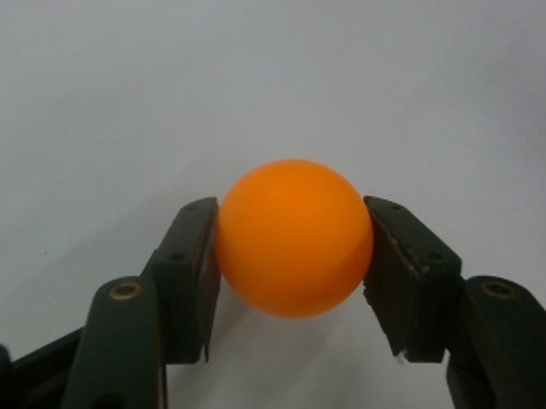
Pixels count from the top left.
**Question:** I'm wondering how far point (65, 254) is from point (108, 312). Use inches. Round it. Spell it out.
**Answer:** three inches

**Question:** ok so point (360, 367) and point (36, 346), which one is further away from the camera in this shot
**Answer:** point (360, 367)

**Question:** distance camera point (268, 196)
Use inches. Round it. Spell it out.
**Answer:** three inches

